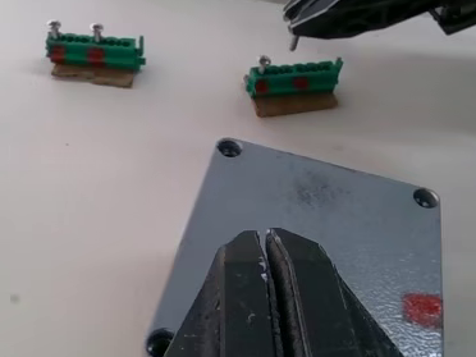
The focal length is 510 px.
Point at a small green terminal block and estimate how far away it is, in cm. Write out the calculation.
Pixel: (312, 78)
Edge pixels: (245, 78), (339, 71)
Apparent size = sqrt((339 - 245)^2 + (78 - 71)^2) = 94 px
Physical size ≈ 4.5 cm
Depth = focal length * physical size / apparent size = 510 * 4.5 / 94 = 24.4 cm
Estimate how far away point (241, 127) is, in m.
0.248
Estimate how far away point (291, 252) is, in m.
0.079
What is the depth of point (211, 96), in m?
0.261
